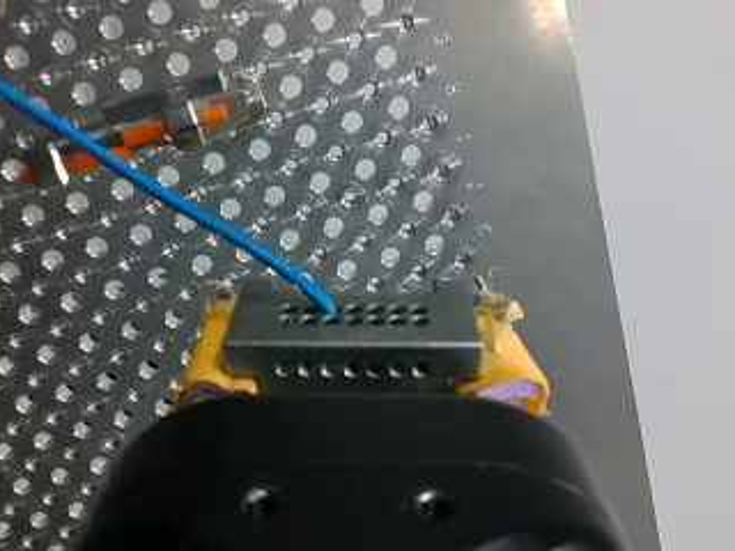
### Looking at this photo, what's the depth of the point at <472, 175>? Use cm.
32.1 cm

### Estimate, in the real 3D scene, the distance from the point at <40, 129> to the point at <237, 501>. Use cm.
25.8 cm

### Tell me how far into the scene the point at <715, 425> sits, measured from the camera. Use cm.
38.3 cm

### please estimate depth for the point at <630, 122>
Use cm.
33.1 cm

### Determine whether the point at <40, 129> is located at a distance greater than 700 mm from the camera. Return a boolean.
false

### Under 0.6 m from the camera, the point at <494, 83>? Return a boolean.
true

